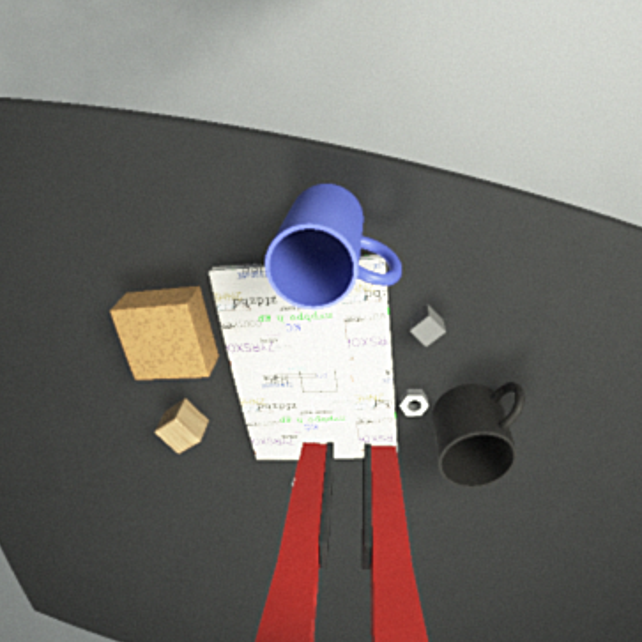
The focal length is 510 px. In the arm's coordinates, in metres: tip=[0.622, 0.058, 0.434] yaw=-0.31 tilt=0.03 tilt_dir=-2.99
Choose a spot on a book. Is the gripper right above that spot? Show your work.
Book: pixel (308, 363)
Spot straight below the gripper: (371, 163)
Gap right in the image ≈ -0.053 m
Gap up in the image ≈ -0.203 m
Image right, in the arm's axes = (cos(yaw), sin(yaw)) = (cos(-0.31), sin(-0.31)) = (0.952, -0.305)
Image up, in the arm's axes = (-sin(yaw), cos(yaw)) = (0.305, 0.952)
Move = gap right × image right + gap up × image up = -0.053 × (0.952, -0.305) + (-0.203) × (0.305, 0.952) = (-0.112, -0.177) m
New position = tip + move = (0.622, 0.058) + (-0.112, -0.177) = (0.510, -0.119) m
Length of the move = √((-0.112)² + (-0.177)²) = 0.209 m
Lined up (within 0.02 m)? 0.209 ≥ 0.02, so no
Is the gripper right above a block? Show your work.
Block: pixel (427, 326)
Spot straight below the gripper: (371, 163)
Gap right in the image ≈ 0.060 m
Gap up in the image ≈ -0.145 m
Image right, in the arm's axes = (cos(yaw), sin(yaw)) = (cos(-0.31), sin(-0.31)) = (0.952, -0.305)
Image up, in the arm's axes = (-sin(yaw), cos(yaw)) = (0.305, 0.952)
Move = gap right × image right + gap up × image up = 0.060 × (0.952, -0.305) + (-0.145) × (0.305, 0.952) = (0.013, -0.156) m
New position = tip + move = (0.622, 0.058) + (0.013, -0.156) = (0.635, -0.098) m
Length of the move = √(0.013² + (-0.156)²) = 0.157 m
Lined up (within 0.02 m)? 0.157 ≥ 0.02, so no
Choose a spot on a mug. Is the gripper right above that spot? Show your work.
Mug: pixel (319, 255)
Spot straight below the gripper: (371, 163)
Gap right in the image ≈ -0.042 m
Gap up in the image ≈ -0.083 m
Image right, in the arm's axes = (cos(yaw), sin(yaw)) = (cos(-0.31), sin(-0.31)) = (0.952, -0.305)
Image up, in the arm's axes = (-sin(yaw), cos(yaw)) = (0.305, 0.952)
Move = gap right × image right + gap up × image up = -0.042 × (0.952, -0.305) + (-0.083) × (0.305, 0.952) = (-0.065, -0.066) m
New position = tip + move = (0.622, 0.058) + (-0.065, -0.066) = (0.557, -0.008) m
Length of the move = √((-0.065)² + (-0.066)²) = 0.093 m
Lined up (within 0.02 m)? 0.093 ≥ 0.02, so no
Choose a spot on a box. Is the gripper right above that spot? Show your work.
Box: pixel (165, 333)
Spot straight below the gripper: (371, 163)
Gap right in the image ≈ -0.190 m
Gap up in the image ≈ -0.160 m
Image right, in the arm's axes = (cos(yaw), sin(yaw)) = (cos(-0.31), sin(-0.31)) = (0.952, -0.305)
Image up, in the arm's axes = (-sin(yaw), cos(yaw)) = (0.305, 0.952)
Move = gap right × image right + gap up × image up = -0.190 × (0.952, -0.305) + (-0.160) × (0.305, 0.952) = (-0.230, -0.094) m
New position = tip + move = (0.622, 0.058) + (-0.230, -0.094) = (0.392, -0.036) m
Length of the move = √((-0.230)² + (-0.094)²) = 0.248 m
Lined up (within 0.02 m)? 0.248 ≥ 0.02, so no
